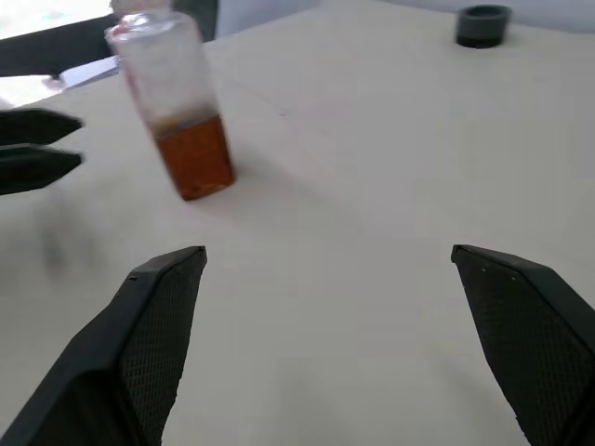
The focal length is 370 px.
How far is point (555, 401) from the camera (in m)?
0.06
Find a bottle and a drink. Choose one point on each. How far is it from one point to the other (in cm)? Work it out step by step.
Bottle: pixel (155, 41), depth ≈ 23.3 cm
Drink: pixel (195, 153), depth ≈ 29.4 cm
Offset across the image ≈ 6.2 cm
Depth offset = 29.4 − 23.3 = 6.1 cm
Total distance = √(offset across the image² + depth offset²) = √(6.2² + 6.1²) = 8.7 cm
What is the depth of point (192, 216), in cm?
30.9
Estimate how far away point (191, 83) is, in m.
0.26
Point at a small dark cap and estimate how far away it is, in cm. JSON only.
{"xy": [482, 23], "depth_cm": 46.6}
